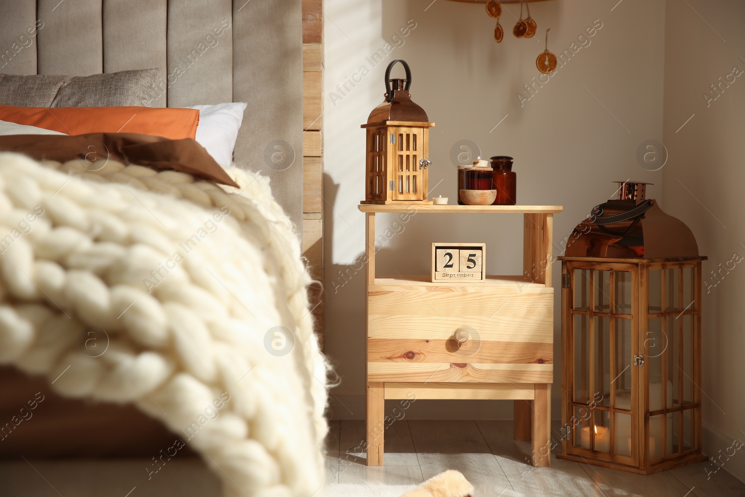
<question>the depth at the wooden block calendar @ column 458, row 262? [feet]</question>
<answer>Around 5.0 ft</answer>
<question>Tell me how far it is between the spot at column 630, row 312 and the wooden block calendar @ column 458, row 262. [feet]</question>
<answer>Around 1.2 ft</answer>
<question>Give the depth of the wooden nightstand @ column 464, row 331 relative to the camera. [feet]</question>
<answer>Around 4.8 ft</answer>
